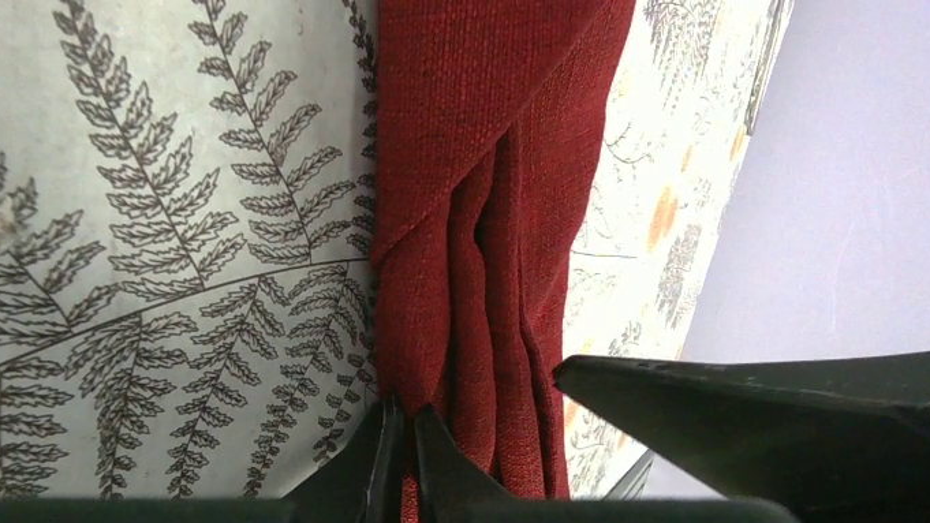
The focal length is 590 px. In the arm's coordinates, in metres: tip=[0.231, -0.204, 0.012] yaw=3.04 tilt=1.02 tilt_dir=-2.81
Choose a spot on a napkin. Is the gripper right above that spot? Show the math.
Napkin: at (486, 204)
Spot straight below the gripper: (385, 400)
Gap right in the image ≈ 0.024 m
Gap up in the image ≈ 0.049 m
Image right, in the arm's axes = (cos(yaw), sin(yaw)) = (cos(3.04), sin(3.04)) = (-0.995, 0.101)
Image up, in the arm's axes = (-sin(yaw), cos(yaw)) = (-0.101, -0.995)
Move = gap right × image right + gap up × image up = 0.024 × (-0.995, 0.101) + 0.049 × (-0.101, -0.995) = (-0.029, -0.046) m
New position = tip + move = (0.231, -0.204) + (-0.029, -0.046) = (0.202, -0.250) m
Distance to move = √((-0.029)² + (-0.046)²) = 0.054 m
Lined up (within 0.02 m)? 0.054 ≥ 0.02, so no
